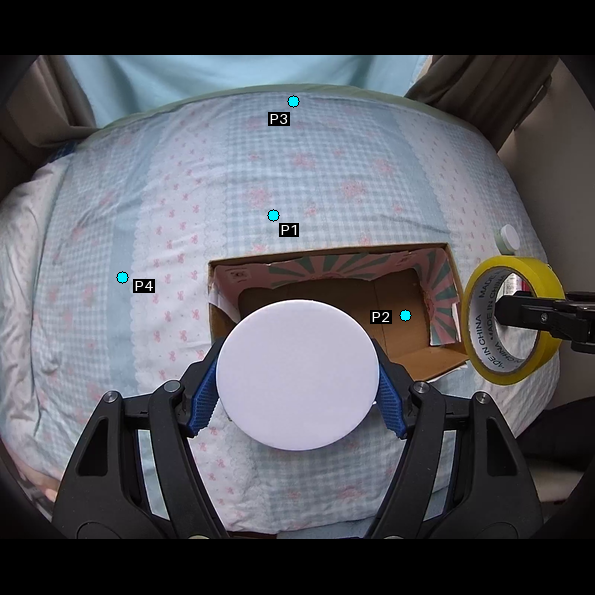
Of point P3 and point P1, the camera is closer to point P1.
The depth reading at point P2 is 34 centimetres.
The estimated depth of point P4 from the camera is 32 centimetres.
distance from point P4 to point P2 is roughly 49 centimetres
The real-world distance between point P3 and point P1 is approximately 35 centimetres.
